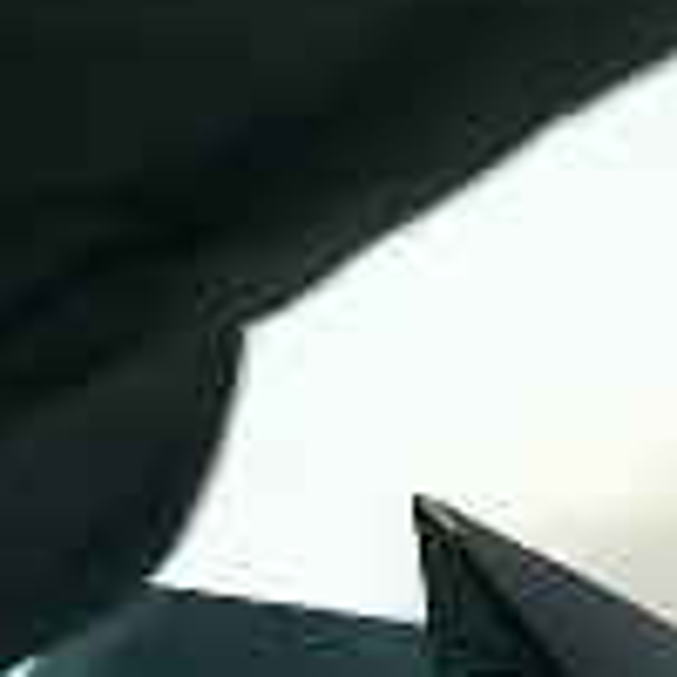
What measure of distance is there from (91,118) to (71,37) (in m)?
0.013

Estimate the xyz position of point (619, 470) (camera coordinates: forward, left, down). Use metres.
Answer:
(0.249, -0.043, 0.020)

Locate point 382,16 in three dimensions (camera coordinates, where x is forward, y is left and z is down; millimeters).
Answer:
(230, -6, -47)

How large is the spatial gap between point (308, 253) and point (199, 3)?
43mm

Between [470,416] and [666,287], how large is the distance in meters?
0.036

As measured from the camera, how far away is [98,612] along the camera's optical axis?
0.899ft

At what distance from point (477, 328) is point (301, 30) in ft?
0.177

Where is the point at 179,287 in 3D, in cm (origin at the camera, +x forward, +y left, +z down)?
(25.2, 2.6, -0.8)

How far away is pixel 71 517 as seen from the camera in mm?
272

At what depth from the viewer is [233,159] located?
9.49 inches

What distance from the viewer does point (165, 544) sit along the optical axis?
0.268 meters

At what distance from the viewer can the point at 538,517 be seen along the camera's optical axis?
0.253 m

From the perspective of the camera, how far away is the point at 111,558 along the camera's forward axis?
0.273 meters

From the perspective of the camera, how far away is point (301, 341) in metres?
0.254

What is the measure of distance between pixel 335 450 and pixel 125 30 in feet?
0.249

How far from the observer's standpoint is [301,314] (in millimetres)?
253

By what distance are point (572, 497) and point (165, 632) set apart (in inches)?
2.93

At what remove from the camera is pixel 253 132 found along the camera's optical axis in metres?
0.239
